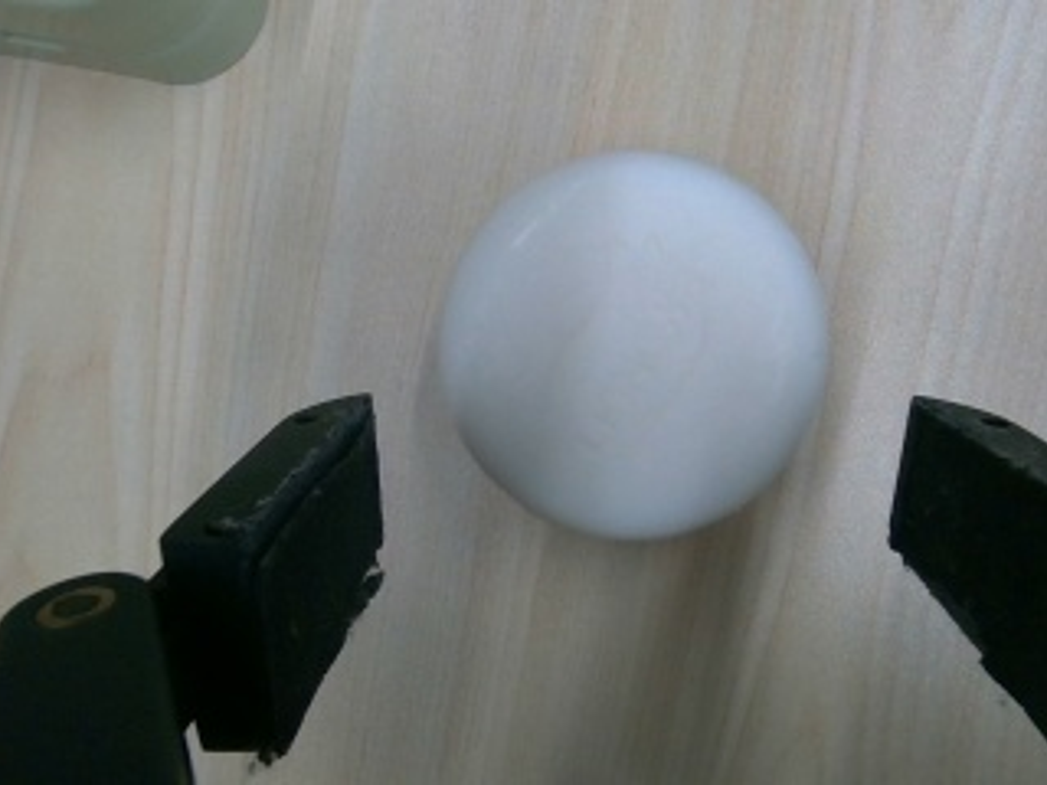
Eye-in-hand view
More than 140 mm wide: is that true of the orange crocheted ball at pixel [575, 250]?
no orange crocheted ball in this image

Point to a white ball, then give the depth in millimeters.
[636, 345], 113 mm

